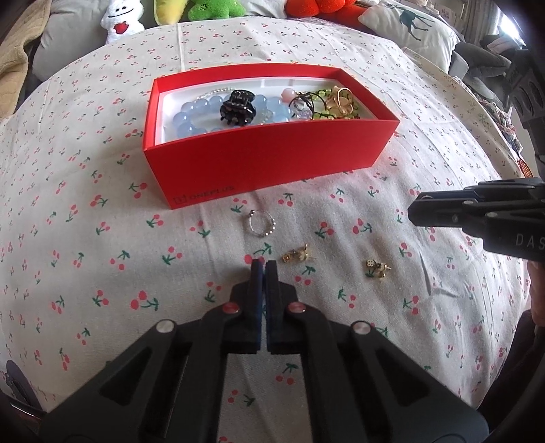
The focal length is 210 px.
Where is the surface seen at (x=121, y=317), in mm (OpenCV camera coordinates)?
(-85, 61, 93)

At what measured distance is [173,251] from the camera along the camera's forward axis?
0.382ft

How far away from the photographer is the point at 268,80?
0.16 meters

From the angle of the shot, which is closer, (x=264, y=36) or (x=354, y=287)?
(x=354, y=287)

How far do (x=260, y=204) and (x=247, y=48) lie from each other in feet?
0.94

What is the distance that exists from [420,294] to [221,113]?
0.19 metres

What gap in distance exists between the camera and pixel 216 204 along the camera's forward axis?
136 millimetres

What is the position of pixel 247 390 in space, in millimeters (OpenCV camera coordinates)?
(-8, 93, 81)

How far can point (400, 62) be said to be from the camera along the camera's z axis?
343mm

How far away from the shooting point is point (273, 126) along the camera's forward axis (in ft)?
0.34

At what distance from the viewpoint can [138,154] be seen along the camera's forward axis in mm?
149

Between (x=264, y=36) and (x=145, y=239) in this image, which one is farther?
(x=264, y=36)

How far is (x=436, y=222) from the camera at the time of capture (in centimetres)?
10.1

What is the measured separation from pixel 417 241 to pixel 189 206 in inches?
6.93

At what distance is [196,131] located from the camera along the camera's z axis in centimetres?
11.7

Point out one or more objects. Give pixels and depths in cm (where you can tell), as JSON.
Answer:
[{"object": "deer-print pillow", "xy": [408, 27]}, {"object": "blue bead bracelet", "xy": [190, 117]}, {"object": "red box", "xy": [265, 163], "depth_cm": 12.5}, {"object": "silver ring", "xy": [259, 223]}]

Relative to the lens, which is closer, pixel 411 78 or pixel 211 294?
pixel 211 294
